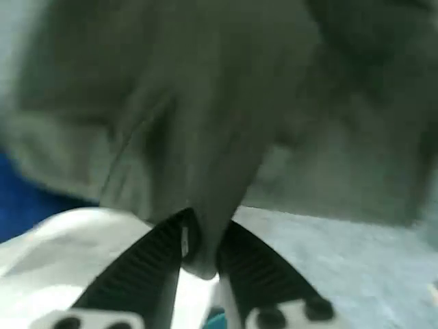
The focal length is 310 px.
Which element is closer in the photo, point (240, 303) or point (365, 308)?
point (240, 303)

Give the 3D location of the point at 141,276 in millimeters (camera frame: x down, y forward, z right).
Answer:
(33, 93, -23)

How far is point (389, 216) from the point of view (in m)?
0.211

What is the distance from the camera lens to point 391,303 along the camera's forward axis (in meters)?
0.241

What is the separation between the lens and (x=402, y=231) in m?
0.217

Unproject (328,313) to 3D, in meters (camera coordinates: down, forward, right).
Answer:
(0.036, 0.075, 0.027)

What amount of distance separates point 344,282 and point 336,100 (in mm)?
140

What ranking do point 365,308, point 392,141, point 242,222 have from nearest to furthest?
point 392,141
point 242,222
point 365,308

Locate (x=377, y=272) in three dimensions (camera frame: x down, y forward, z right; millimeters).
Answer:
(81, 231, 119)

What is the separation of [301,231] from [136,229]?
11.5 centimetres

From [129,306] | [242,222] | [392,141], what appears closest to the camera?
[129,306]

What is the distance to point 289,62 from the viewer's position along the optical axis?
170mm

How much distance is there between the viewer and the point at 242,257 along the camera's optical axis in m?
0.104

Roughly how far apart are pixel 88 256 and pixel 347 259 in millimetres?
179

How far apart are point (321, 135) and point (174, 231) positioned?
0.121 metres

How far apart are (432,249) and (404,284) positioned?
0.113ft

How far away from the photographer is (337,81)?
0.614 ft

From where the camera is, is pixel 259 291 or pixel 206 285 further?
pixel 206 285

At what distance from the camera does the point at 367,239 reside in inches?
8.73

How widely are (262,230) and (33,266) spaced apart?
0.145 metres

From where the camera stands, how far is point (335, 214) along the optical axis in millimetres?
209

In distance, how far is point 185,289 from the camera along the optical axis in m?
0.202

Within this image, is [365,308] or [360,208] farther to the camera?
[365,308]
